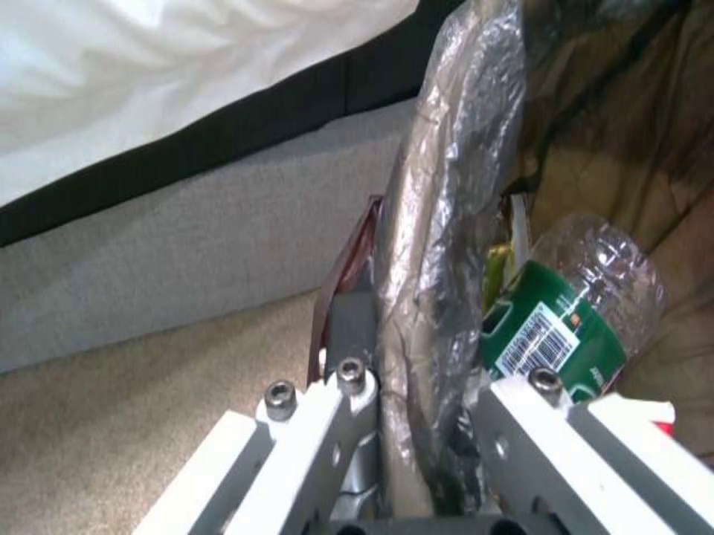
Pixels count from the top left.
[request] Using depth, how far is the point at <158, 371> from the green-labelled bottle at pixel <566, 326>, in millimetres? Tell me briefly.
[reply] 478 mm or so.
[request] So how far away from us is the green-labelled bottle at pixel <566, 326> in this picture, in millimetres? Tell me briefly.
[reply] Looks like 151 mm.
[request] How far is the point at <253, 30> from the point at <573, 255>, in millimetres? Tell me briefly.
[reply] 214 mm
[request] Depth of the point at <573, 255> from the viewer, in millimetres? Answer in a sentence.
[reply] Its depth is about 161 mm.
